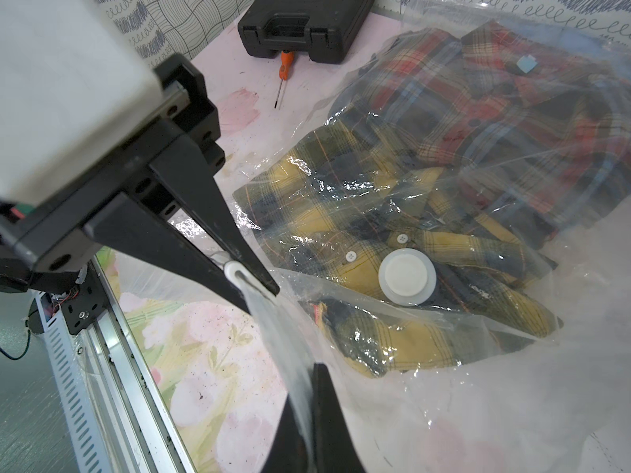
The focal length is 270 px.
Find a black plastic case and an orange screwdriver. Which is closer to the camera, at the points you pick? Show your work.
Black plastic case: at (314, 25), depth ≈ 46.8 cm
Orange screwdriver: at (287, 54), depth ≈ 53.2 cm
Comparison: 46.8 < 53.2
Answer: black plastic case
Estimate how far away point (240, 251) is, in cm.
12.0
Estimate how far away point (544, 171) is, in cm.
26.9
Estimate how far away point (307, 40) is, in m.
0.488
